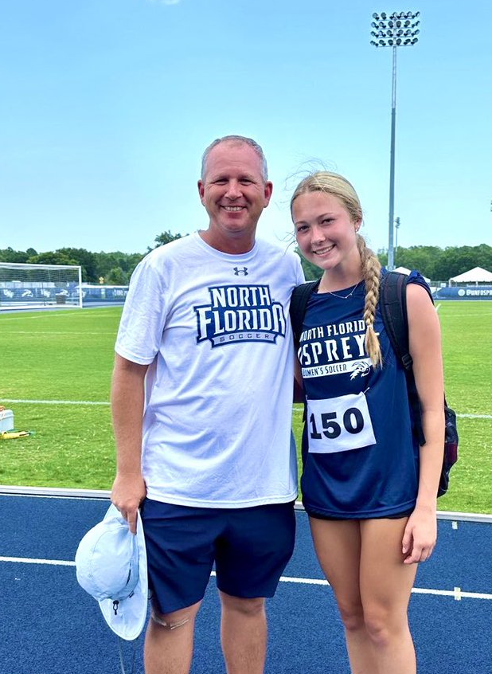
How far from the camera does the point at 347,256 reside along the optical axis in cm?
204

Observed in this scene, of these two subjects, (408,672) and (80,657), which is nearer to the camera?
(408,672)

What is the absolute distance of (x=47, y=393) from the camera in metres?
10.3

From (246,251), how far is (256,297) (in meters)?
0.17

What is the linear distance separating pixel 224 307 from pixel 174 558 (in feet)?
2.48

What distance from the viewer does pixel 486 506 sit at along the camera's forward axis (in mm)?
4806

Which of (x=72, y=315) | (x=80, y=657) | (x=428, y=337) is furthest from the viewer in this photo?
(x=72, y=315)

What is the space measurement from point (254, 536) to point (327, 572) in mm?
251

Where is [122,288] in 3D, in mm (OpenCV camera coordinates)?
(-8758, -3389, 49985)

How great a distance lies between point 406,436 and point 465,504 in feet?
10.6

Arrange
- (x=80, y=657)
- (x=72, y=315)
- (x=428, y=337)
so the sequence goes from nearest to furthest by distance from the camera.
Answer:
(x=428, y=337)
(x=80, y=657)
(x=72, y=315)

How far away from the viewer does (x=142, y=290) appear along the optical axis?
6.64 ft

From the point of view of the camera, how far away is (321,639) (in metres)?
3.03

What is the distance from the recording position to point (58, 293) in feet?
142

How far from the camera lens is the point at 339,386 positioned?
1988 mm

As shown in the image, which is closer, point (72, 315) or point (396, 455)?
point (396, 455)

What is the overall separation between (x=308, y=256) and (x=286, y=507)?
78cm

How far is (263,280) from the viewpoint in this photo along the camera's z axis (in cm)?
213

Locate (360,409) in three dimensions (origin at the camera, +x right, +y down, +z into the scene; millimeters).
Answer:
(323, 206, 1960)

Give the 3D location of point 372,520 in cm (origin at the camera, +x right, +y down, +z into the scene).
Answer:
(36, 52, 195)

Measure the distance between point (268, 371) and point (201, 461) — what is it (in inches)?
13.0

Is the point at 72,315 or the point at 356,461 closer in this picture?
the point at 356,461

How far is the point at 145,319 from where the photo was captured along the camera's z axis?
2021 millimetres
